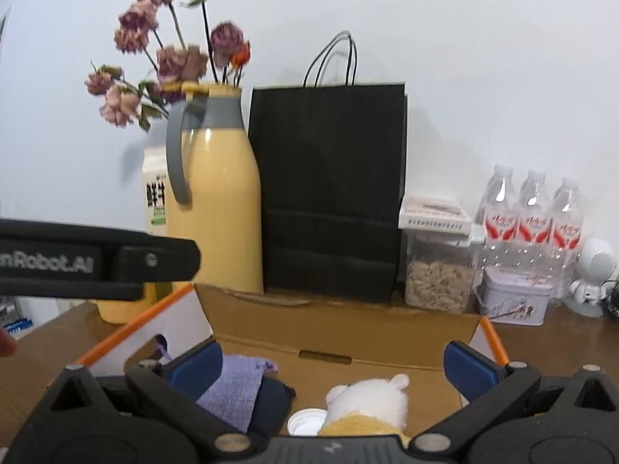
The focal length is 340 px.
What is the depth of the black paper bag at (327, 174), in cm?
52.5
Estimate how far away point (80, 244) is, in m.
0.084
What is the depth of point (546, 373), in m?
0.331
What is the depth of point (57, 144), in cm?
78.3
